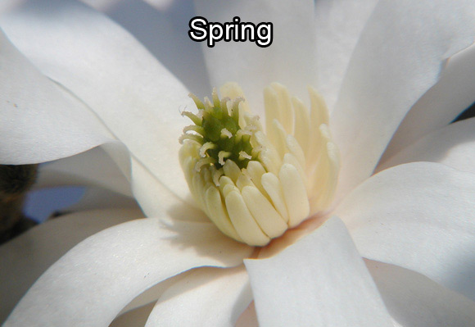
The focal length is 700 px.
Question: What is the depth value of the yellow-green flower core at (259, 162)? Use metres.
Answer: 0.067 metres

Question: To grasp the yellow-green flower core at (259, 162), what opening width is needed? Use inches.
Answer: 0.6 inches

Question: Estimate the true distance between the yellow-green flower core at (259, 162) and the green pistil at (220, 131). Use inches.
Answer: 0.2 inches

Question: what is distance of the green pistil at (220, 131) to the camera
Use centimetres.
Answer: 6.6 centimetres

